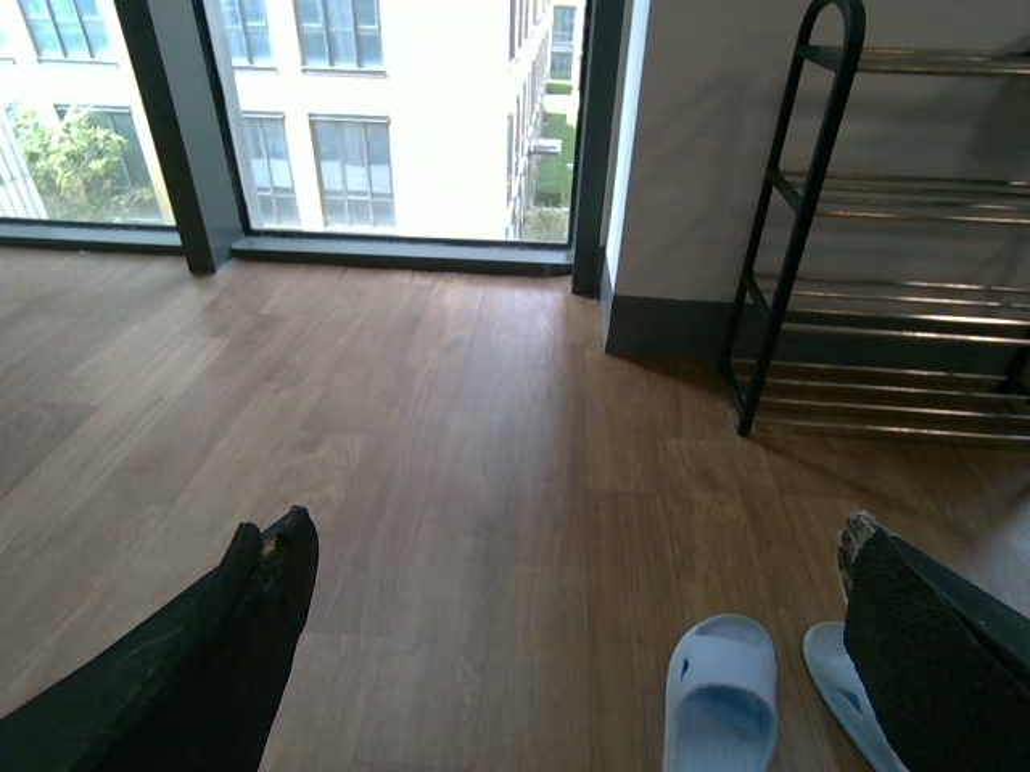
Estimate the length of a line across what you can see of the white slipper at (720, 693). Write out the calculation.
Physical size ≈ 8.8 cm
Endpoints: (667, 693), (774, 693)
Size in pixels = 774 - 667 = 107 px
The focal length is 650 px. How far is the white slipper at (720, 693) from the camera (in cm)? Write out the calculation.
Depth = focal length × physical size / size in pixels = 650 × 8.8 / 107 = 53.5 cm
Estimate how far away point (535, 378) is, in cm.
106.8
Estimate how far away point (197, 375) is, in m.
1.076
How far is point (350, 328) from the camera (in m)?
1.218
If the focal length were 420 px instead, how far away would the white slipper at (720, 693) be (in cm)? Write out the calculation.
Depth = focal length × physical size / size in pixels = 420 × 8.8 / 107 = 34.5 cm
